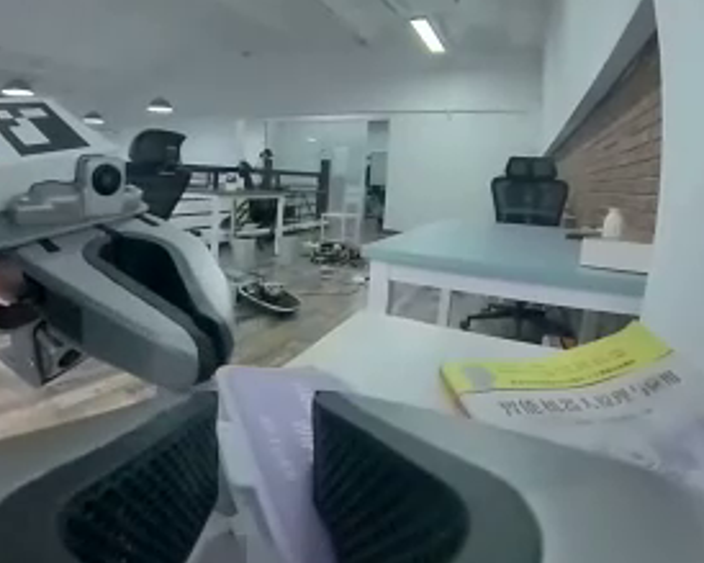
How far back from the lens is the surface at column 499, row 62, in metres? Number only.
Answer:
4.53
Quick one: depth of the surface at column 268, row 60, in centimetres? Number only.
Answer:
475
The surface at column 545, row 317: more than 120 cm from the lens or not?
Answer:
Yep.
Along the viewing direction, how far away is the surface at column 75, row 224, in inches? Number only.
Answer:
7
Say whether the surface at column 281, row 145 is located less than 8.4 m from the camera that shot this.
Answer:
Yep.
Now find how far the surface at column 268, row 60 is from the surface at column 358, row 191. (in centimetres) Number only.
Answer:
227
